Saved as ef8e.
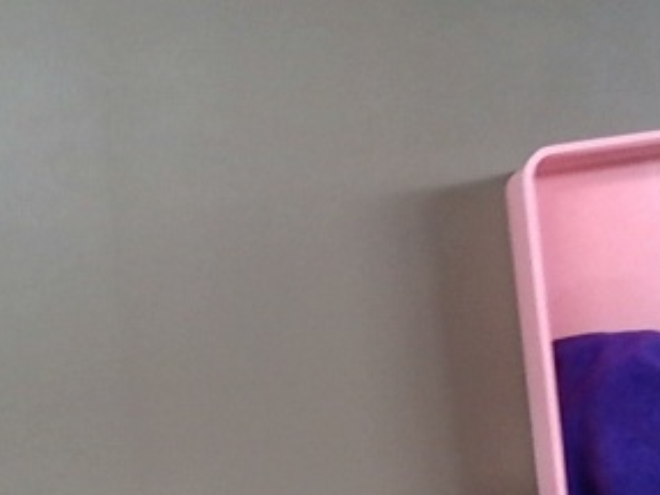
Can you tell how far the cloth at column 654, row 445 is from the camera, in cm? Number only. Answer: 51.3
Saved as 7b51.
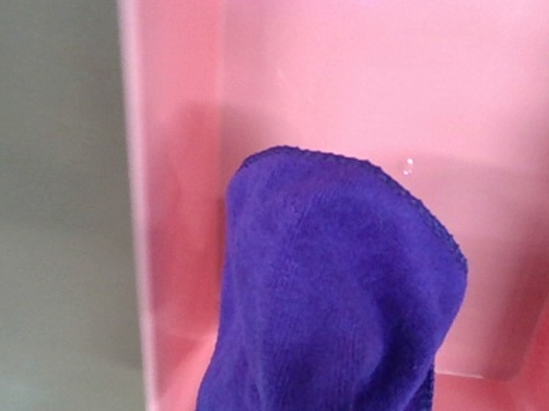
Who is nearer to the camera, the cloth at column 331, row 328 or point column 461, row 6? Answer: cloth at column 331, row 328
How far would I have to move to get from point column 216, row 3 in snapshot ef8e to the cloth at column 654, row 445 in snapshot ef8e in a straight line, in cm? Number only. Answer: 36.8
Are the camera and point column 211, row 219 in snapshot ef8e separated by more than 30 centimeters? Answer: Yes.
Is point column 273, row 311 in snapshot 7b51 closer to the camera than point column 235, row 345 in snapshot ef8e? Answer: Yes.
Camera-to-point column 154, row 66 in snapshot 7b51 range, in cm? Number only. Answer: 22.9
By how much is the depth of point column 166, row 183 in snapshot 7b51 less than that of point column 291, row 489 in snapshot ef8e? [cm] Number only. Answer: 30.4
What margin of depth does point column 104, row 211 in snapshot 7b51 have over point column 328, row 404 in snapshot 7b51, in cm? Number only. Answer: 23.2
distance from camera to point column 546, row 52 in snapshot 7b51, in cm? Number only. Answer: 28.5
